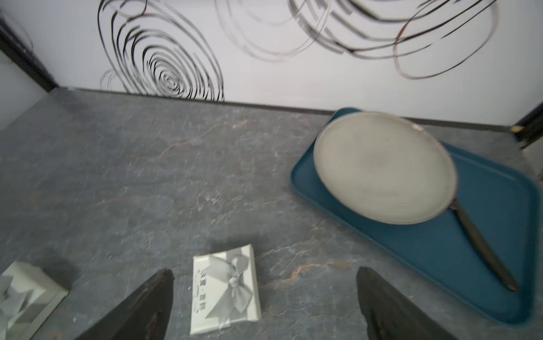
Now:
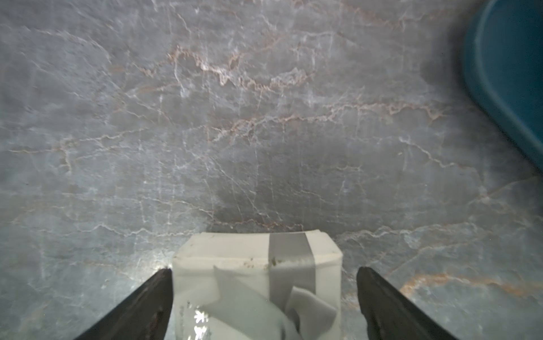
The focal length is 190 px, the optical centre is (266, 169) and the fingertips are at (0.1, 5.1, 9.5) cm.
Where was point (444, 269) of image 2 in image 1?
[308, 261]
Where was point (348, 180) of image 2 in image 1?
[262, 230]
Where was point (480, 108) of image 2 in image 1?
[302, 197]
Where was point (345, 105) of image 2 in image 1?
[257, 204]
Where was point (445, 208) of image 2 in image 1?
[301, 234]
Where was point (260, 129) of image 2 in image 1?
[227, 217]
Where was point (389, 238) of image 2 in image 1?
[282, 251]
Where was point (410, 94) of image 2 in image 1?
[280, 196]
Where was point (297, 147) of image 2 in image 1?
[241, 221]
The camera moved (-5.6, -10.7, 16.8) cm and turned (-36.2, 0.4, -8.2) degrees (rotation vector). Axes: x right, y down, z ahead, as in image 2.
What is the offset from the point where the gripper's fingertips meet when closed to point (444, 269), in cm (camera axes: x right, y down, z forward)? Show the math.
In image 1: (308, 261)
Lens distortion: small
Corrected for the turn = (308, 261) rotated by (36.2, -0.4, 8.2) degrees = (299, 139)
Shift in x = 299 − 444 = -145 px
Pixels from centre = 299 − 266 = 33 px
Depth = (focal length × move right − pixels from centre × move ahead) / shift = (190 × (-5.6) − 33 × 16.8) / (-145) = (-1064 − 554.4) / (-145) = -1618.4 / (-145) = 11.2 cm
Right of the camera ≈ 10.6 cm
Down from the camera ≈ 5.5 cm
From the fingertips = (right, down, depth) − fingertips = (10.6, 5.5, 11.2) − (0.1, 5.1, 9.5) = (10.5, 0.4, 1.7) cm
Between the fingers? no
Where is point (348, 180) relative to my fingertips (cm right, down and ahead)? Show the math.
In image 1: (262, 230)
Lens distortion: small
Corrected for the turn = (262, 230) rotated by (36.2, -0.4, 8.2) degrees = (261, 105)
Shift in x = 261 − 348 = -87 px
Pixels from centre = 261 − 266 = -5 px
Depth = (focal length × move right − pixels from centre × move ahead) / shift = (190 × (-5.6) − (-5) × 16.8) / (-87) = (-1064 − (-84)) / (-87) = -980 / (-87) = 11.3 cm
Right of the camera = (x − centre x) × depth / focal length = (348 − 266) × 11.3 / 190 = 4.9 cm
Down from the camera = (y − centre y) × depth / focal length = (180 − 169) × 11.3 / 190 = 0.7 cm
From the fingertips = (right, down, depth) − fingertips = (4.9, 0.7, 11.3) − (0.1, 5.1, 9.5) = (4.8, -4.4, 1.8) cm
Between the fingers? no
